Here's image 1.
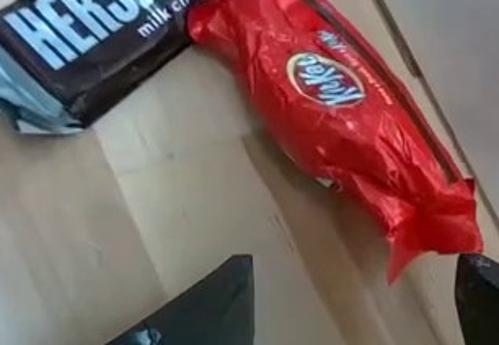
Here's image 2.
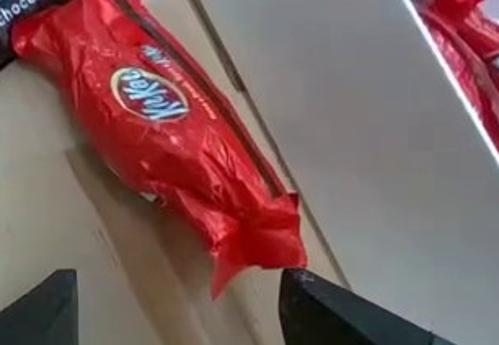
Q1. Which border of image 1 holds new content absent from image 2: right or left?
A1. left

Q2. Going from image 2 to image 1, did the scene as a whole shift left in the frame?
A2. no

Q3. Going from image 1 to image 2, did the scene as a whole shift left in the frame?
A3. yes

